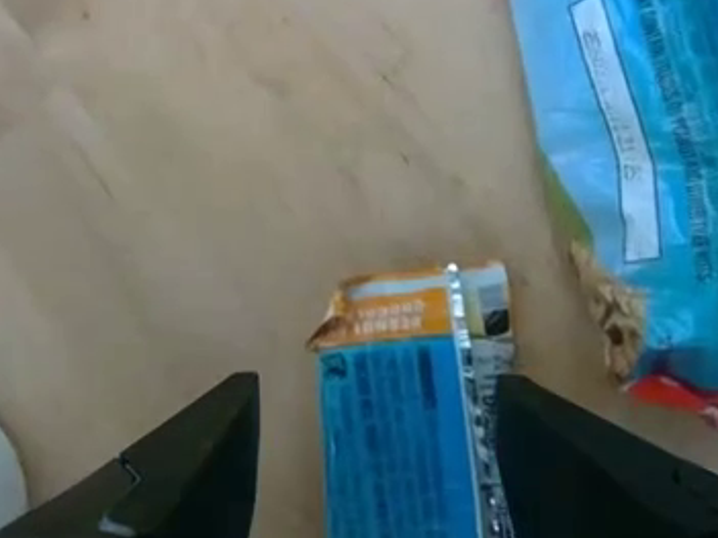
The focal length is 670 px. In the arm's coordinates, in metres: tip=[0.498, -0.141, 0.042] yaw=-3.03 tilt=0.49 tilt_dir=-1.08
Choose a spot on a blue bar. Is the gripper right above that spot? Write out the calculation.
Blue bar: pixel (412, 449)
Going straight down, the gripper lands at: (381, 399)
Error right in the image: about 0.005 m
Error up in the image: about -0.008 m
Image right, in the arm's axes = (cos(yaw), sin(yaw)) = (cos(-3.03), sin(-3.03)) = (-0.994, -0.111)
Image up, in the arm's axes = (-sin(yaw), cos(yaw)) = (0.111, -0.994)
Move = error right * image right + error up * image up = 0.005 * (-0.994, -0.111) + (-0.008) * (0.111, -0.994) = (-0.006, 0.007) m
Target = tip + move = (0.498, -0.141) + (-0.006, 0.007) = (0.492, -0.134) m
Length of the move = sqrt((-0.006)^2 + 0.007^2) = 0.009 m
Lined up (within 0.02 m)? 0.009 < 0.02, so yes
